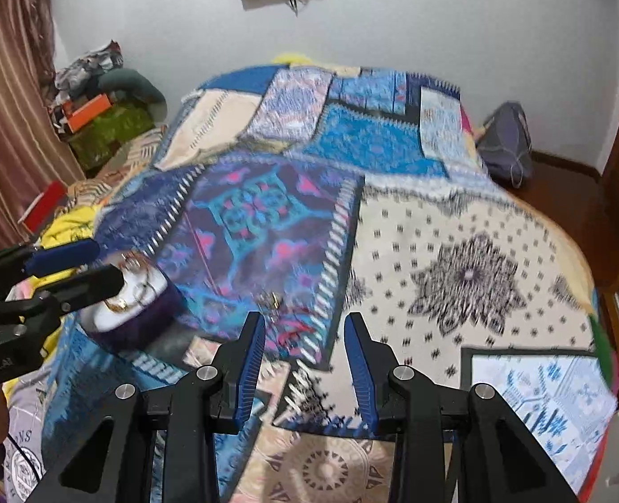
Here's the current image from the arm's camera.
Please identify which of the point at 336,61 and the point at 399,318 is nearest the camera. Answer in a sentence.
Checking the point at 336,61 against the point at 399,318, the one with less depth is the point at 399,318.
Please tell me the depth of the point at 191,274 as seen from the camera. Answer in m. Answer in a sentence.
The z-distance from the camera to the point at 191,274 is 0.255 m.
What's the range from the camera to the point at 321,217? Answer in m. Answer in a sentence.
The z-distance from the camera to the point at 321,217 is 0.265 m.
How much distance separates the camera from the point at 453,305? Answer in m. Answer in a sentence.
From the viewpoint of this photo, the point at 453,305 is 0.173 m away.
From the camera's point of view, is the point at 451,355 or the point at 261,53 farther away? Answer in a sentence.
Looking at the point at 261,53 and the point at 451,355, the one further back is the point at 261,53.
